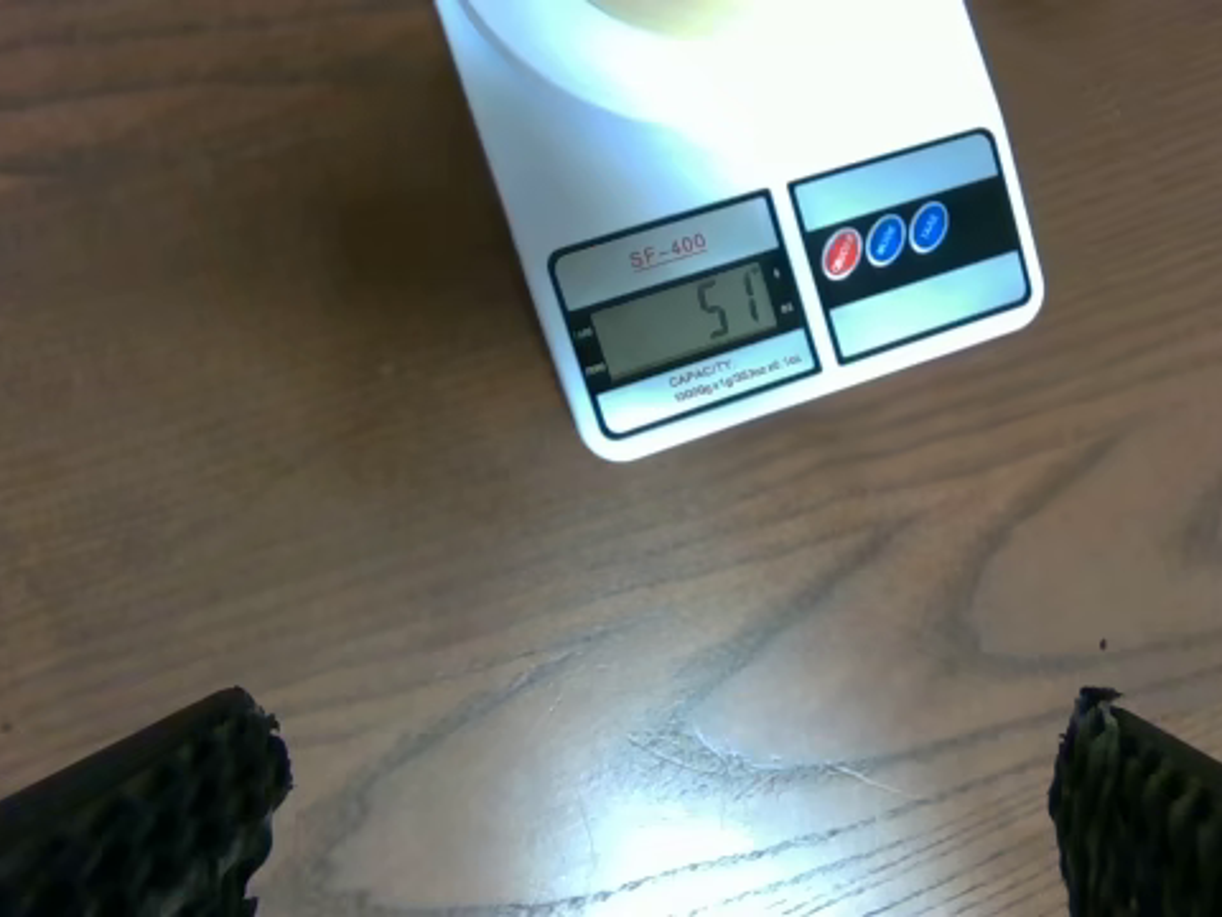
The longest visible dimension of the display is five centimetres.
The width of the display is two centimetres.
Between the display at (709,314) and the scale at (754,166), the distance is four centimetres.
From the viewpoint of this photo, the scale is twenty-four centimetres away.
